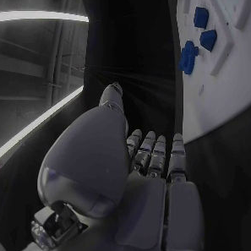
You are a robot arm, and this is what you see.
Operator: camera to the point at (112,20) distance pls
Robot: 1177 mm
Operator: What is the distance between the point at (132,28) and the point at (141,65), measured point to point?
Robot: 377 mm
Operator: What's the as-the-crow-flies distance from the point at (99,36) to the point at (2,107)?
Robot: 1949 mm
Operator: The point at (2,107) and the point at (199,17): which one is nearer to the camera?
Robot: the point at (199,17)
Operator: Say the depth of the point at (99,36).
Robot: 1284 mm
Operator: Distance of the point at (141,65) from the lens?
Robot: 1187 mm
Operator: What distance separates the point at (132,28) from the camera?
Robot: 1119 mm
